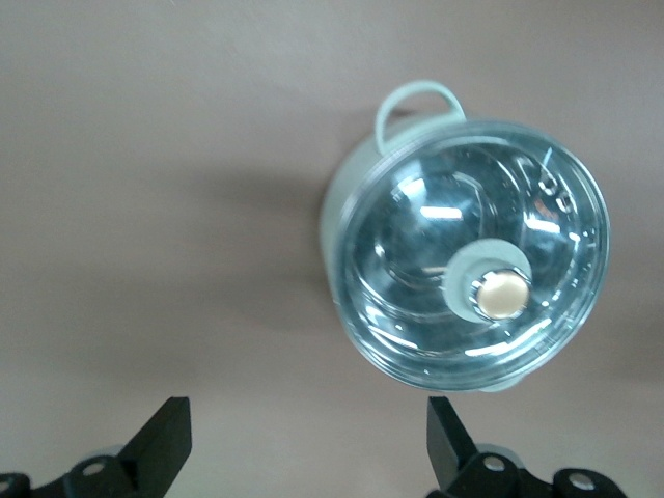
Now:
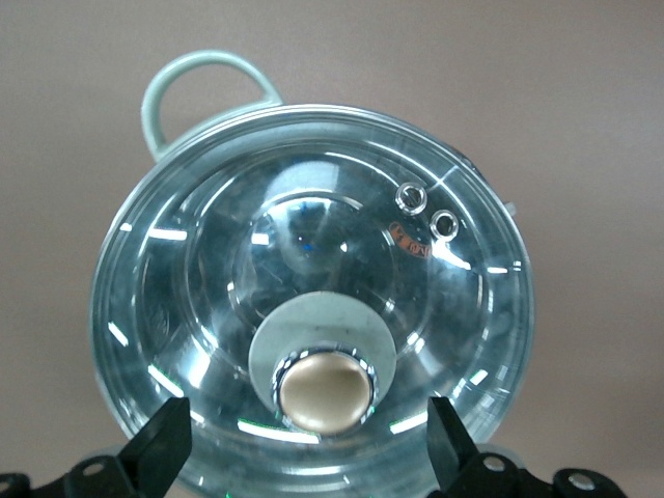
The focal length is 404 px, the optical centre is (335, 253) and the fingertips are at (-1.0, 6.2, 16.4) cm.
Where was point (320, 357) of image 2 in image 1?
[502, 273]
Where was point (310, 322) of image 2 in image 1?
[487, 255]
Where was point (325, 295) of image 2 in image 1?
[493, 239]
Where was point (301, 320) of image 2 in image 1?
[481, 254]
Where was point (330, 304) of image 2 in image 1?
[497, 244]
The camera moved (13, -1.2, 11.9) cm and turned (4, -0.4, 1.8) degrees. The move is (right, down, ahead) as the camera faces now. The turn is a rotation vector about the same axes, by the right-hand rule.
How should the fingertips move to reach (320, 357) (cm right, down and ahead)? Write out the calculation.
In image 1: (502, 273)
Lens distortion: small
Without the rotation = (502, 273) rotated by (-4, 0.4, -1.8) degrees = (507, 296)
Disparity in x = 507 - 320 = 187 px
Pixels from centre = 507 - 335 = 172 px
Depth = (focal length * move right - pixels from centre * move ahead) / disparity = (404 * 13 - 172 * 11.9) / 187 = (5252 - 2046.8) / 187 = 3205.2 / 187 = 17.1 cm
Right of the camera = (x - centre x) * depth / focal length = (320 - 335) * 17.1 / 404 = -0.6 cm
Down from the camera = (y - centre y) * depth / focal length = (357 - 253) * 17.1 / 404 = 4.4 cm
From the fingertips = (right, down, depth) - fingertips = (-0.6, 4.4, 17.1) - (-1.0, 6.2, 16.4) = (0.4, -1.8, 0.7) cm
Would the fingertips close on that exact spot? maybe
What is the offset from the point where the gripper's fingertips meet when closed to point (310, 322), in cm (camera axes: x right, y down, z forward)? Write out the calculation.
In image 1: (487, 255)
Lens distortion: small
Without the rotation = (487, 255) rotated by (-4, 0.4, -1.8) degrees = (491, 278)
Disparity in x = 491 - 310 = 181 px
Pixels from centre = 491 - 335 = 156 px
Depth = (focal length * move right - pixels from centre * move ahead) / disparity = (404 * 13 - 156 * 11.9) / 181 = (5252 - 1856.4) / 181 = 3395.6 / 181 = 18.8 cm
Right of the camera = (x - centre x) * depth / focal length = (310 - 335) * 18.8 / 404 = -1.2 cm
Down from the camera = (y - centre y) * depth / focal length = (322 - 253) * 18.8 / 404 = 3.2 cm
From the fingertips = (right, down, depth) - fingertips = (-1.2, 3.2, 18.8) - (-1.0, 6.2, 16.4) = (-0.2, -3.0, 2.4) cm
Would the fingertips close on that exact spot? no
